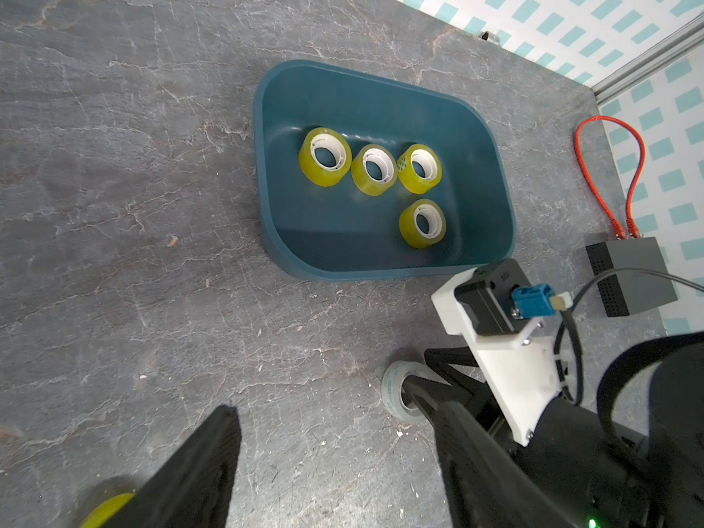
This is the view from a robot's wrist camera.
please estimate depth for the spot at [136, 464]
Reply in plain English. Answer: The range from the camera to the spot at [136, 464] is 18.2cm.
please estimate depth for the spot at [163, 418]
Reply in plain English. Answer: The range from the camera to the spot at [163, 418] is 19.3cm.
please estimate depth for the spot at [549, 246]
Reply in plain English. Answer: The range from the camera to the spot at [549, 246] is 43.3cm.
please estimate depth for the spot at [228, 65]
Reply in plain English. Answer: The range from the camera to the spot at [228, 65] is 26.7cm.
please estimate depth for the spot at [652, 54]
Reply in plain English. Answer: The range from the camera to the spot at [652, 54] is 57.7cm.
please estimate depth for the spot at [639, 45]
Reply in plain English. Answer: The range from the camera to the spot at [639, 45] is 57.1cm.
